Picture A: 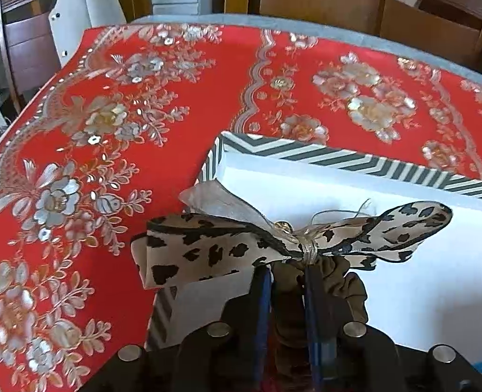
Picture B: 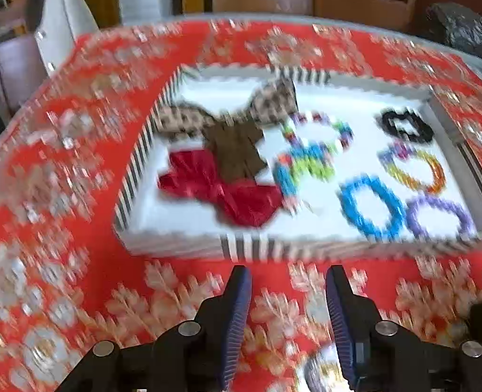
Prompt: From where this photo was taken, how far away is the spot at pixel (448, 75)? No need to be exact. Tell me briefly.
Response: About 43 centimetres.

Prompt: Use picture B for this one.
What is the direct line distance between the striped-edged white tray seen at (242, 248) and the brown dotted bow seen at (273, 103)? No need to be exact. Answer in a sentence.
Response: I'd say 16 centimetres.

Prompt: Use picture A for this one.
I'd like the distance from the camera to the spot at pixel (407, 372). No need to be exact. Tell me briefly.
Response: 6 centimetres, roughly.

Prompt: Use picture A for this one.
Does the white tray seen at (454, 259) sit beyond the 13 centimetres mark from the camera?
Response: Yes.

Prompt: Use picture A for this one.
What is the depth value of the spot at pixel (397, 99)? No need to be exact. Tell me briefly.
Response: Around 30 centimetres.

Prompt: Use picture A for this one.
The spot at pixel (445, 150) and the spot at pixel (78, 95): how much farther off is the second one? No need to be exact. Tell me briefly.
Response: 5 centimetres more distance.

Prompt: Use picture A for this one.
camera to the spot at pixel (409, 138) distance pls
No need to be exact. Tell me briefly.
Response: Roughly 26 centimetres.

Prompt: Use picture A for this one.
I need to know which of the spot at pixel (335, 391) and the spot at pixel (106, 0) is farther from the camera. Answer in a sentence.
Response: The spot at pixel (106, 0) is more distant.

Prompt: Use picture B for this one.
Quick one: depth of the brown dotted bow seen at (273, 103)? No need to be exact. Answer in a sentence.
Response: It's about 28 centimetres away.

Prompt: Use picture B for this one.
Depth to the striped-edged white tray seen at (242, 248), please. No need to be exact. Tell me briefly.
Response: About 19 centimetres from the camera.

